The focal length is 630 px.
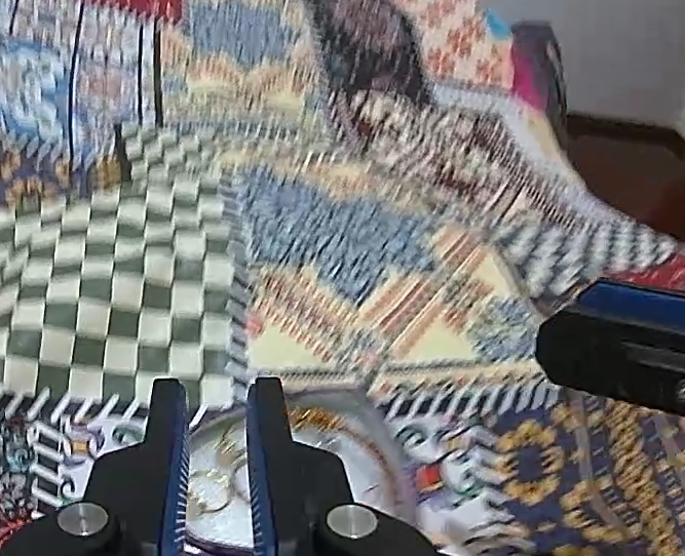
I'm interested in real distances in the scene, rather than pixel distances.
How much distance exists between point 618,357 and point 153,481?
0.10 meters

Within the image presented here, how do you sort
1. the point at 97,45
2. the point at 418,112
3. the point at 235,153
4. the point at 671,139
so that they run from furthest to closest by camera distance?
1. the point at 671,139
2. the point at 418,112
3. the point at 97,45
4. the point at 235,153

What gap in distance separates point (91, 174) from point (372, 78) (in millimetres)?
338

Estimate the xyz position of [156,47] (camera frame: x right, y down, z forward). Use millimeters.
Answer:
(-181, -232, 585)

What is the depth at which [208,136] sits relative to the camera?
493 mm

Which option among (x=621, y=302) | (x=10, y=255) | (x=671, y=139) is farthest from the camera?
(x=671, y=139)

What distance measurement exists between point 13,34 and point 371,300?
418 millimetres

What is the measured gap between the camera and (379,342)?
30.8cm

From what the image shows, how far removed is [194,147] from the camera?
476 millimetres

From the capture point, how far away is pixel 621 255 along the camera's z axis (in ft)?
1.68

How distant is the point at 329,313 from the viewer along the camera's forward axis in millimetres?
311

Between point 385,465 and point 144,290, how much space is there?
0.13 m

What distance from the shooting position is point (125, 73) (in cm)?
55.3

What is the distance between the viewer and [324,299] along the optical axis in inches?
12.46

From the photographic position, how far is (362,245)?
0.34 meters

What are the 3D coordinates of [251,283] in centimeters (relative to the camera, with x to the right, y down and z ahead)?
(-4.4, 0.3, 30.6)

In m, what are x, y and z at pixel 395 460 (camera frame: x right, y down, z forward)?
(0.024, 0.075, 0.253)

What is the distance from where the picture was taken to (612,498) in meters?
0.30

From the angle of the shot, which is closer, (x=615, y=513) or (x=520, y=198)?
(x=615, y=513)

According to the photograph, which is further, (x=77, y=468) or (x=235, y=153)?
(x=235, y=153)

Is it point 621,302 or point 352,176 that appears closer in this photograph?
point 621,302

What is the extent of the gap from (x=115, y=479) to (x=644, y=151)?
7.737 feet

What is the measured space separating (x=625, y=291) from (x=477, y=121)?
1.942 feet
